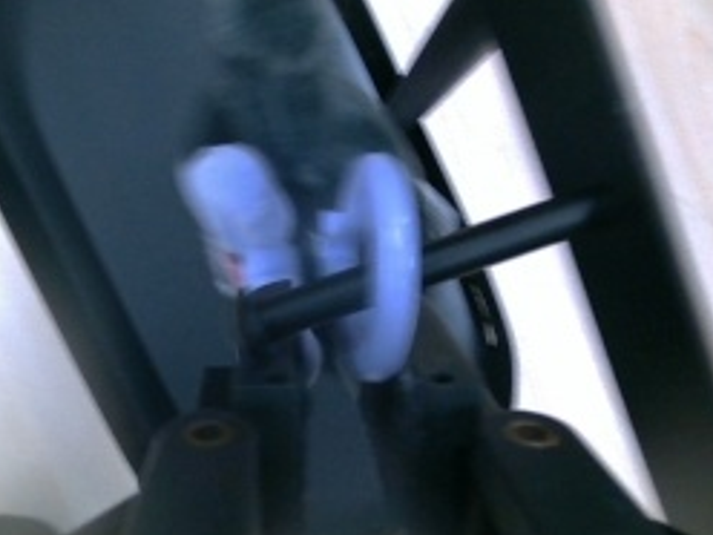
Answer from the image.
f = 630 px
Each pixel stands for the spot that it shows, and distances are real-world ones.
range pixel (438, 415) to pixel (493, 168) - 197 mm
pixel (553, 317) range from camera - 266 mm
camera range to pixel (153, 481) - 60 mm
